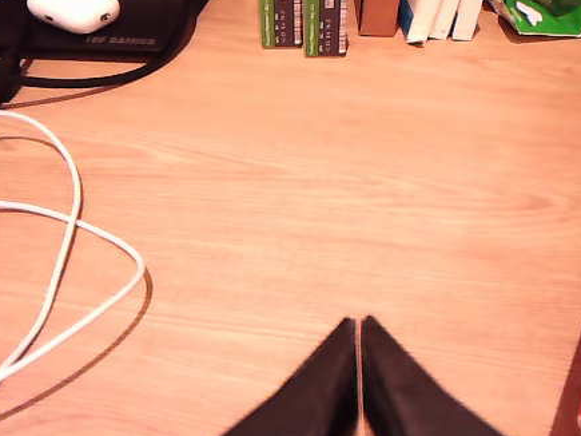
Q: is pixel <580, 75> more distant from the lens than pixel <560, 170>
Answer in JSON.
A: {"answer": true}
Q: How far is the light wooden bench located at <342, 182> from where the picture was taken? I need it in millimeters. Answer in JSON.
A: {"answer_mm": 343}
Q: Length of the straight line joining pixel <508, 18> and the light wooden bench located at <342, 182>? I need it in millimeters. Answer in JSON.
A: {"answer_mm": 251}
Q: Looking at this photo, what's the depth of pixel <35, 376>? I need it in millimeters. Answer in JSON.
A: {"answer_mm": 254}
